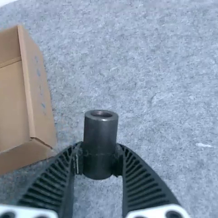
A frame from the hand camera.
the upright black sleeve at (x=100, y=132) vs the surface at (x=164, y=87), which is further away
Use a full sentence.
=> Between the upright black sleeve at (x=100, y=132) and the surface at (x=164, y=87), the greater distance from the camera belongs to the surface at (x=164, y=87).
How far is the surface at (x=87, y=39) from me, looking through this camera? Use a full sentence.
=> Judging by eye, the surface at (x=87, y=39) is 0.28m from the camera.
How much distance separates the camera from the surface at (x=144, y=109)? Use a full sentence.
=> The z-distance from the camera to the surface at (x=144, y=109) is 0.22m.
which is deeper the surface at (x=104, y=150) or the surface at (x=67, y=21)
Use a full sentence.
=> Of the surface at (x=104, y=150) and the surface at (x=67, y=21), the more distant from the viewpoint is the surface at (x=67, y=21).
Range to the surface at (x=20, y=154)? Use a full sentence.
=> From the viewpoint of this photo, the surface at (x=20, y=154) is 0.19m away.
